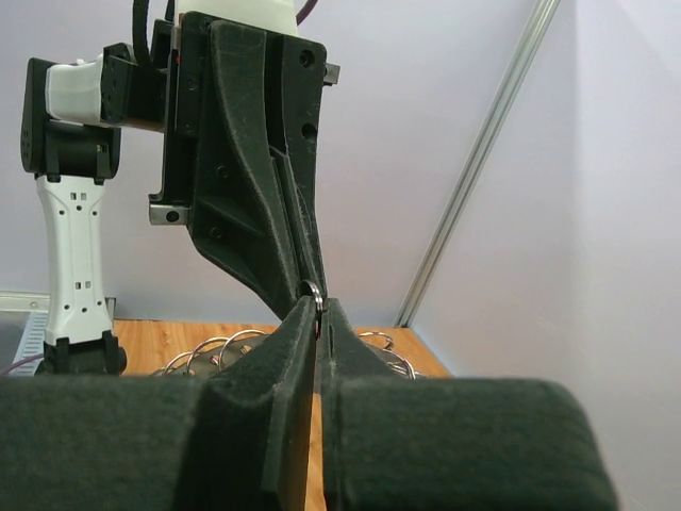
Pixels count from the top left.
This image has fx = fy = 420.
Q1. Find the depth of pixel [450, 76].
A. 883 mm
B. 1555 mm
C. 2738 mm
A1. A.

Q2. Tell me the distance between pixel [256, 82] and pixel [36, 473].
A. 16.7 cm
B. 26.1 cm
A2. A.

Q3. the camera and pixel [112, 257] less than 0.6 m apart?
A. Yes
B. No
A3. B.

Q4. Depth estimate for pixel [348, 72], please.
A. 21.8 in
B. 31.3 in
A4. B.

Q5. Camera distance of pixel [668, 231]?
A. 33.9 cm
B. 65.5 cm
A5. B.

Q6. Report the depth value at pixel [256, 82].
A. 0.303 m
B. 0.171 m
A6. B.

